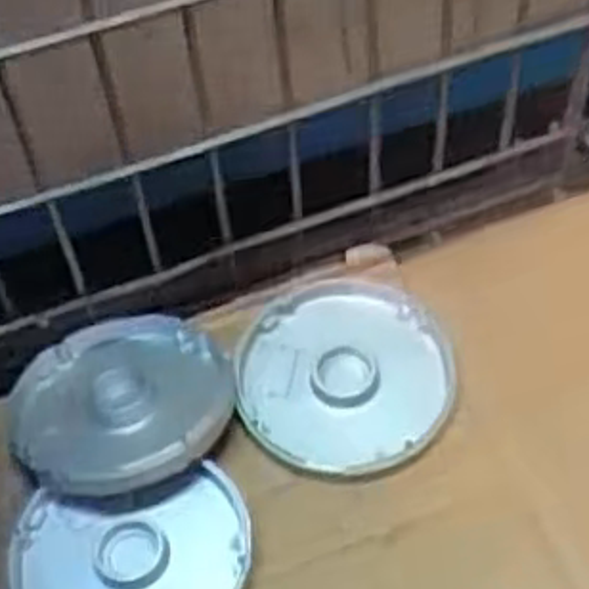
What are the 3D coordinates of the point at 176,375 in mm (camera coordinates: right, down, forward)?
(-77, 53, 748)

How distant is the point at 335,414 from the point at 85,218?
238 mm

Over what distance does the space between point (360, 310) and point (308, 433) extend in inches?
3.95

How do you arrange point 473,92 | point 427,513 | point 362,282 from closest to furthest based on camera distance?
point 427,513
point 362,282
point 473,92

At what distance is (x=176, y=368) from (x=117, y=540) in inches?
5.01

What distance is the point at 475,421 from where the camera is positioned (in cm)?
72.4

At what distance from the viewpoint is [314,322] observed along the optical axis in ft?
2.522

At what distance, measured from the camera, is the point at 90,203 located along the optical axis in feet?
2.655

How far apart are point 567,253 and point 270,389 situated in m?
0.229

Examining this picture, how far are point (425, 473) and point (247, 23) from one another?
11.87 inches

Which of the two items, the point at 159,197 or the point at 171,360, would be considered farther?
the point at 159,197

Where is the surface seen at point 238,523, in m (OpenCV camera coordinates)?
(-0.034, 0.137, 0.677)

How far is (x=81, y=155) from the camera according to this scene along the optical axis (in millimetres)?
787

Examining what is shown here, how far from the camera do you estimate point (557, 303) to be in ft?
2.521

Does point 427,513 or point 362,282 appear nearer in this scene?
point 427,513

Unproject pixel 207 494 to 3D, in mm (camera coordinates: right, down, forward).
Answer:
(-53, 121, 690)

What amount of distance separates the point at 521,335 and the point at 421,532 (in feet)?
0.503

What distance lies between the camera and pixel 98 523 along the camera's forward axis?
68.4cm

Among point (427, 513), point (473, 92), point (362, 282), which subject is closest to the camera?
point (427, 513)

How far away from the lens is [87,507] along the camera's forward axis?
2.256ft

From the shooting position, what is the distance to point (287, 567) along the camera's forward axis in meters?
0.675

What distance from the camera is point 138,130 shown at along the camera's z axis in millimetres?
824

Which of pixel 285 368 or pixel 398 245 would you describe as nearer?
pixel 285 368
